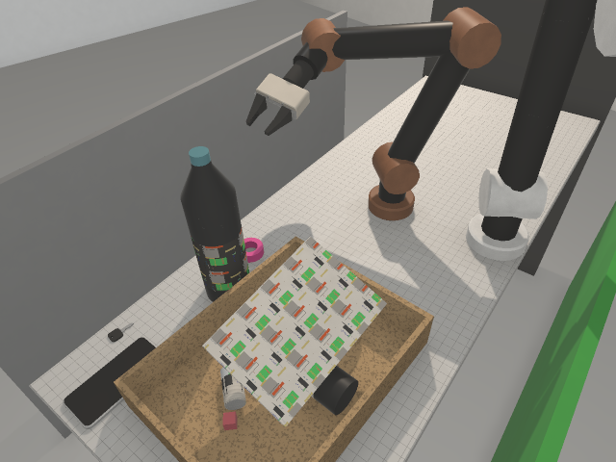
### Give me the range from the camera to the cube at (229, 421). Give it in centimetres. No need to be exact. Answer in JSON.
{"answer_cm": 68}

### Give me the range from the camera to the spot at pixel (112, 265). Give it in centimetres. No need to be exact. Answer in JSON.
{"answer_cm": 123}

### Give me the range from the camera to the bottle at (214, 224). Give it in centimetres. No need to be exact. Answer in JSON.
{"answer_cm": 73}

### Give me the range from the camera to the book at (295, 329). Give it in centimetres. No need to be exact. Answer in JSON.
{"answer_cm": 69}

